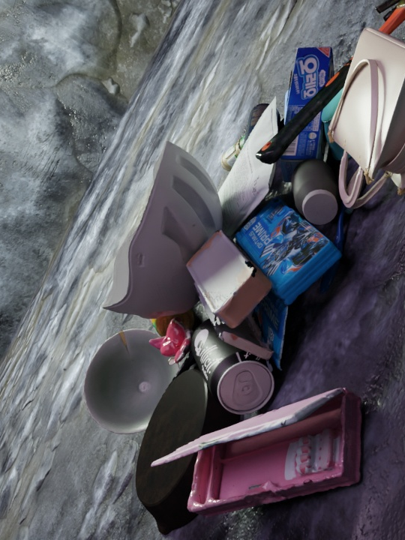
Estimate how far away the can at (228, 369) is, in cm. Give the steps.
Edge pixels: (192, 339), (273, 394)
Physical span ≈ 12.5 cm
Span in pixels = √((273 - 192)² + (394 - 339)²) = 98 px
Focal length ≈ 690 px
Depth = focal length · physical span / span in pixels = 690 · 12.5 / 98 = 88.0 cm
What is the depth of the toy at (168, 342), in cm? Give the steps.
Edge pixels: (161, 354), (188, 328)
Physical span ≈ 5.9 cm
Span in pixels = √((188 - 161)² + (354 - 328)²) = 37 px
Depth = focal length · physical span / span in pixels = 690 · 5.9 / 37 = 110.0 cm
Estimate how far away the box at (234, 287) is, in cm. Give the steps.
Edge pixels: (204, 243), (272, 353)
Physical span ≈ 16.6 cm
Span in pixels = √((272 - 204)² + (353 - 243)²) = 129 px
Depth = focal length · physical span / span in pixels = 690 · 16.6 / 129 = 88.8 cm
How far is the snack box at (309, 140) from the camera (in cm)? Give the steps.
Edge pixels: (313, 47), (290, 181)
Physical span ≈ 20.1 cm
Span in pixels = √((313 - 290)² + (181 - 47)²) = 136 px
Depth = focal length · physical span / span in pixels = 690 · 20.1 / 136 = 102.0 cm
